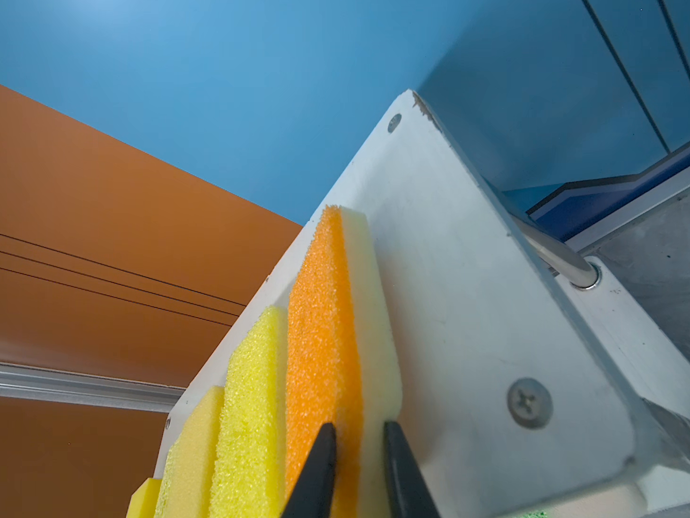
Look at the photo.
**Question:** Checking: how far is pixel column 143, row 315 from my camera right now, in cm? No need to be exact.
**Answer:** 54 cm

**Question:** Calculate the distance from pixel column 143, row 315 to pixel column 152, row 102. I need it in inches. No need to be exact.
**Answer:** 14 in

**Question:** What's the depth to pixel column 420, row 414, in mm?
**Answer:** 111 mm

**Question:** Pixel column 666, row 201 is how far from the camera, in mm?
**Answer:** 343 mm

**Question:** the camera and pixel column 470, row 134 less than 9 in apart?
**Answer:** no

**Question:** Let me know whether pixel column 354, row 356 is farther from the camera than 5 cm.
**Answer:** yes

